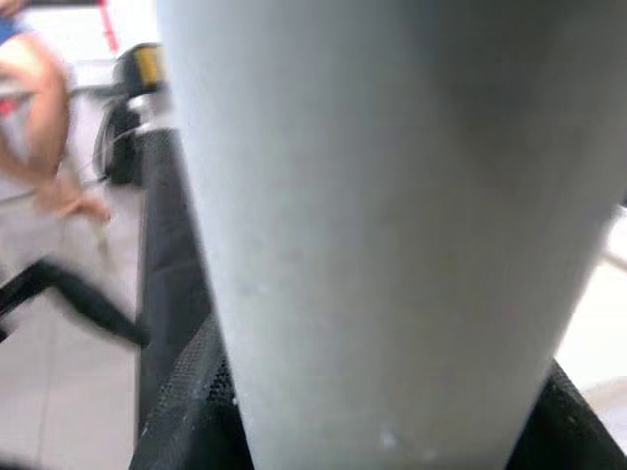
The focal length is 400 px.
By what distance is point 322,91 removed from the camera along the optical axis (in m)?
0.040

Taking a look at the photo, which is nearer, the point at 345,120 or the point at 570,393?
the point at 345,120

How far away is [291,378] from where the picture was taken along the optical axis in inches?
2.22

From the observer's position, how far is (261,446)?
2.53 inches

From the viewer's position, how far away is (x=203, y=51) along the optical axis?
0.140ft

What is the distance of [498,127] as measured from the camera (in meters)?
0.040

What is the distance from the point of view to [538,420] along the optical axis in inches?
2.54

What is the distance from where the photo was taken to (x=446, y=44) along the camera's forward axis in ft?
0.123

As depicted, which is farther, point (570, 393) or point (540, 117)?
point (570, 393)

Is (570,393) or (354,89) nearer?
(354,89)

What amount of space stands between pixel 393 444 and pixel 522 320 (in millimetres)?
27

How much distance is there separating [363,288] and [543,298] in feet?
0.079

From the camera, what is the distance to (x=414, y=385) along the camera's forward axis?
0.178 ft

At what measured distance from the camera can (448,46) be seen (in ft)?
0.123

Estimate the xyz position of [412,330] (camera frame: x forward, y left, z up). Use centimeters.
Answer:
(5.0, -1.3, -1.3)

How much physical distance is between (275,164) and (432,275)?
0.022 meters

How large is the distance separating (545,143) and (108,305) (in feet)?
0.646

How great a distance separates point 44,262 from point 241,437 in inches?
6.89

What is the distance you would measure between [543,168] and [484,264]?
0.012m

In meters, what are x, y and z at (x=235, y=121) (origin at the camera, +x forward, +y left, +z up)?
(0.044, 0.009, 0.012)

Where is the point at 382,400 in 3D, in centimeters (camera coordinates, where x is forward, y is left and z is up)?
(5.6, -1.0, -2.4)
